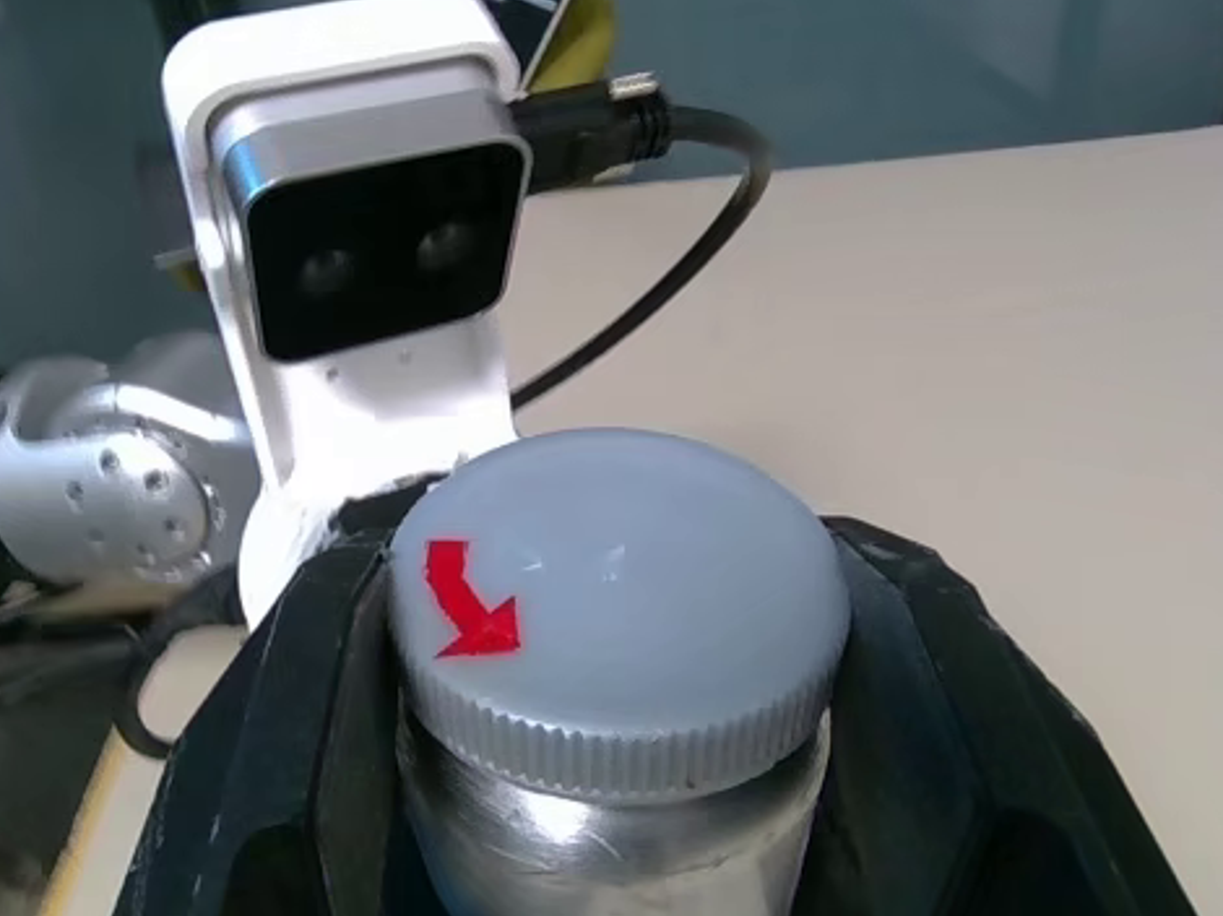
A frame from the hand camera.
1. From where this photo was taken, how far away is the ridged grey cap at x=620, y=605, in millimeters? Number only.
108
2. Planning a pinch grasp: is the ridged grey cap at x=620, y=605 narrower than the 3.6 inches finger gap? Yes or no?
Yes.
